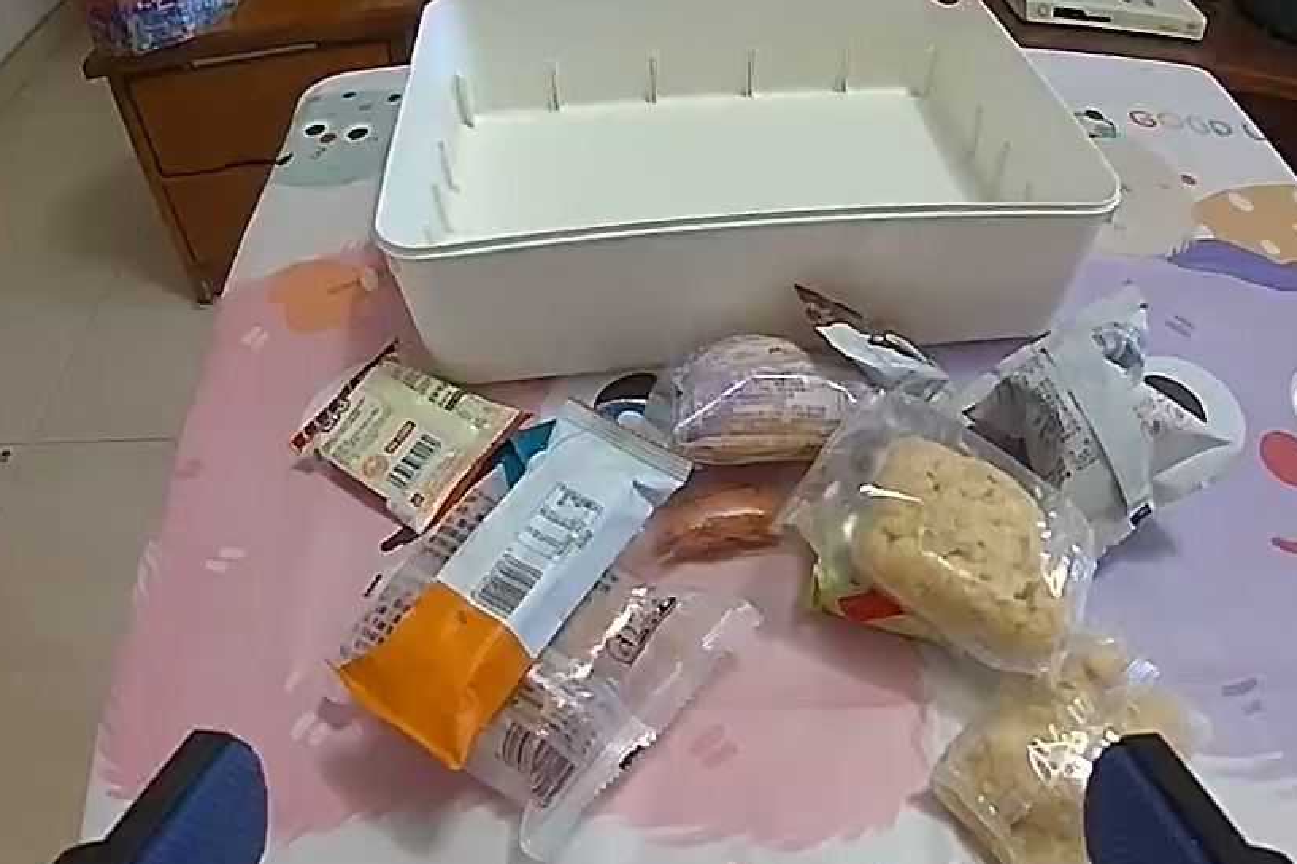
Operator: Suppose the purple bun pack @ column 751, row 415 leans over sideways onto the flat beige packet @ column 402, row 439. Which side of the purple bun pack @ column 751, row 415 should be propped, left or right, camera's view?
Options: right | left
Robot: left
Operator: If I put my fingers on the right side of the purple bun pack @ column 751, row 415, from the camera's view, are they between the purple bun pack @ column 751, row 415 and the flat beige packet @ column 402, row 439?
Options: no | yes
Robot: no
